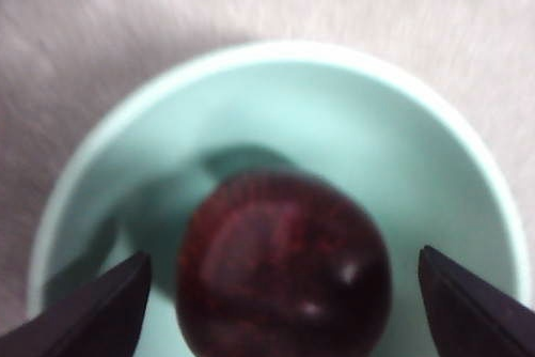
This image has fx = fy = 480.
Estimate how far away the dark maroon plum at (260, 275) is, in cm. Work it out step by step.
True size ≈ 5.6 cm
Endpoints: (179, 250), (387, 315)
Apparent size = sqrt((387 - 179)^2 + (315 - 250)^2) = 218 px
Depth = focal length * true size / apparent size = 480 * 5.6 / 218 = 12.3 cm
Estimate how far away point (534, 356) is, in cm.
7.5
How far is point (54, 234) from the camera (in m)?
0.116
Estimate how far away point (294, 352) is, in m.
0.113
